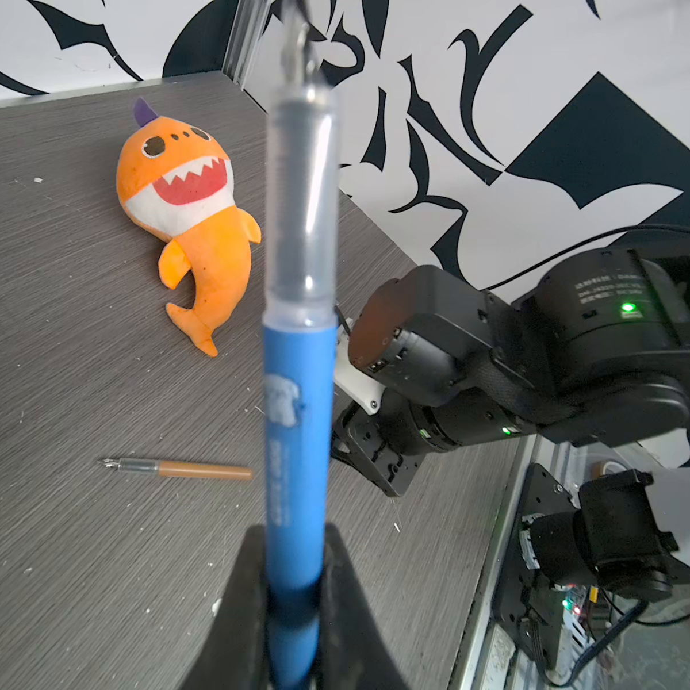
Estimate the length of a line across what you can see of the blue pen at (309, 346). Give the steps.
Real size ≈ 1.1 cm
Opposite edges: (264, 346), (335, 346)
Size in the image = 335 - 264 = 71 px
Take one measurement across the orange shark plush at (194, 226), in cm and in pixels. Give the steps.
Real size ≈ 23.0 cm
Opposite edges: (140, 99), (231, 312)
Size in the image = √((231 - 140)² + (312 - 99)²) = 232 px
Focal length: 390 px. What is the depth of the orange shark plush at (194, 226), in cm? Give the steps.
Distance from the camera = focal length × real size / size in the image = 390 × 23.0 / 232 = 38.7 cm
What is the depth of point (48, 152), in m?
0.43
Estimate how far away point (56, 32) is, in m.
0.47
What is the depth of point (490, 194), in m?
0.58
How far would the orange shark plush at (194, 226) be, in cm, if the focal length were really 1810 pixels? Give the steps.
Distance from the camera = focal length × real size / size in the image = 1810 × 23.0 / 232 = 179.4 cm
